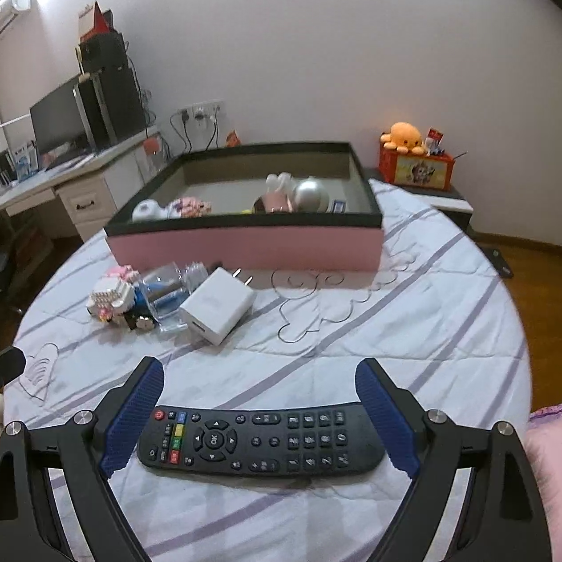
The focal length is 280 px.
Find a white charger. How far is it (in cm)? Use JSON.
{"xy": [219, 306], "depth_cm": 20.6}
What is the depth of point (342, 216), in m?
0.21
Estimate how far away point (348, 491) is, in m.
0.11
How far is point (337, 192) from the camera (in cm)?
35.3
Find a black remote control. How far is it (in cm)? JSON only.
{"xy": [261, 442], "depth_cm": 13.6}
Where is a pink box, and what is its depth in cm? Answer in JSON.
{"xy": [245, 246], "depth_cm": 24.6}
